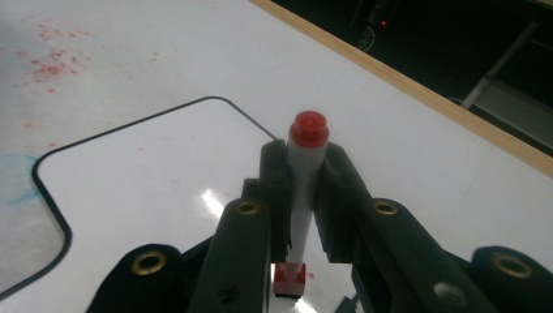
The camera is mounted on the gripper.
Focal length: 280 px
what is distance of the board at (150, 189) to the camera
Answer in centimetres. I'd say 18.8 cm.
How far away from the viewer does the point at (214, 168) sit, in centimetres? 21.1 cm from the camera.
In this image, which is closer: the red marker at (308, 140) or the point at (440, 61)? It's the red marker at (308, 140).
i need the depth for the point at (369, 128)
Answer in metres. Looks like 0.296 m.
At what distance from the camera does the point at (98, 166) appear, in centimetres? That's 19.3 cm.
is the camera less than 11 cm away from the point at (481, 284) yes
